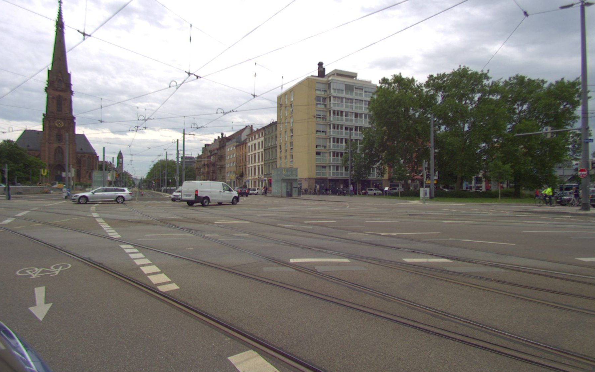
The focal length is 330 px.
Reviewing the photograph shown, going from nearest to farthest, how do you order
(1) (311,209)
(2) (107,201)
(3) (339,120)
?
(1) (311,209) < (2) (107,201) < (3) (339,120)

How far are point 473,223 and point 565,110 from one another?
49214 mm

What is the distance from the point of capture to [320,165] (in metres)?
66.5

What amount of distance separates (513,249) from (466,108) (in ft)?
150

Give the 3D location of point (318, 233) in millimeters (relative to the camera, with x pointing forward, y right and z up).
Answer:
(10715, 666, -1466)

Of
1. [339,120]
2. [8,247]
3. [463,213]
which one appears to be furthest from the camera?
[339,120]

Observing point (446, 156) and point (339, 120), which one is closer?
point (446, 156)

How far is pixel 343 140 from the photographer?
221 ft

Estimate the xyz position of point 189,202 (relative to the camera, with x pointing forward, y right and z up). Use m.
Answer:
(23.68, -7.84, -1.17)

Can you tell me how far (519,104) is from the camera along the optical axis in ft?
176

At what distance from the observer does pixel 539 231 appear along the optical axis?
1102 cm

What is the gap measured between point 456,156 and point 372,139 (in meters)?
13.6

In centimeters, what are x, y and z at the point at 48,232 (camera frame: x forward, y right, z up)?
(1019, -786, -142)

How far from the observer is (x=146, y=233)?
10140 millimetres

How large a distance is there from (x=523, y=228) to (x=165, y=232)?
491 inches

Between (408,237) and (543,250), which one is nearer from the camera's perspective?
(543,250)

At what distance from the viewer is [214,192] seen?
25.5 meters

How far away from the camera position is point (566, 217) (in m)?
17.7

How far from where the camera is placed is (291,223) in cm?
1369

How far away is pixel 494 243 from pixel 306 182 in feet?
187

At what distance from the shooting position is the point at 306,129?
215 feet

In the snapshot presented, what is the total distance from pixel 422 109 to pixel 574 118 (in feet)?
70.3
